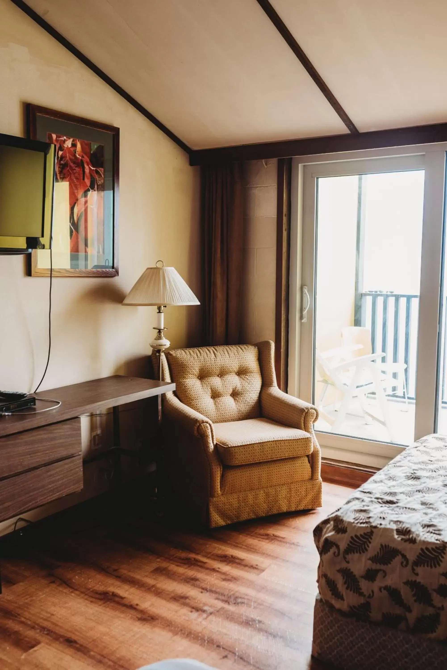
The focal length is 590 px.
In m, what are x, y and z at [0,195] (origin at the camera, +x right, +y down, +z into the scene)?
(-0.97, -0.60, 2.54)

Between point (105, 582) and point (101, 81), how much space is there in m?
2.58

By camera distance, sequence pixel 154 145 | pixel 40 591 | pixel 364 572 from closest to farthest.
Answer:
pixel 364 572 → pixel 40 591 → pixel 154 145

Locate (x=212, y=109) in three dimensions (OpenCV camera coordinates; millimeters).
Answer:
(-65, -1331, 3451)

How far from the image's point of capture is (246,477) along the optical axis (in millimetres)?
3068

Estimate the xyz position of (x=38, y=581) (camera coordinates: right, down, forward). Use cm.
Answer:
(-80, 107, 254)

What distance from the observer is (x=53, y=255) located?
301 centimetres

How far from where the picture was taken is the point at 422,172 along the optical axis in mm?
3459

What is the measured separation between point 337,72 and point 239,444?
1.95 metres

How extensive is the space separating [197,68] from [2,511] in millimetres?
2367

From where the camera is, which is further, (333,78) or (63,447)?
(333,78)

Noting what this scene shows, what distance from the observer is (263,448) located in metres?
3.06

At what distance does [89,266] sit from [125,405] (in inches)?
34.4

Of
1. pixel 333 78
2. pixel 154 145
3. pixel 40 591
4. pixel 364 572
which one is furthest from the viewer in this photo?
pixel 154 145

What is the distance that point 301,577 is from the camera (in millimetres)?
2592

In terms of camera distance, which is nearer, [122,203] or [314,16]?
[314,16]

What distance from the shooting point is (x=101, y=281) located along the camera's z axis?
10.9 feet

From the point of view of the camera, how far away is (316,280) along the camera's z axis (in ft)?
12.9

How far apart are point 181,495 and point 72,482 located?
2.61 ft

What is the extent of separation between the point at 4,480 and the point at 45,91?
74.5 inches

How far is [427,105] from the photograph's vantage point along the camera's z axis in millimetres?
3082

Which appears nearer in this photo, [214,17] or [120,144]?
[214,17]

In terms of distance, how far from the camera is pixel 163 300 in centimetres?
320
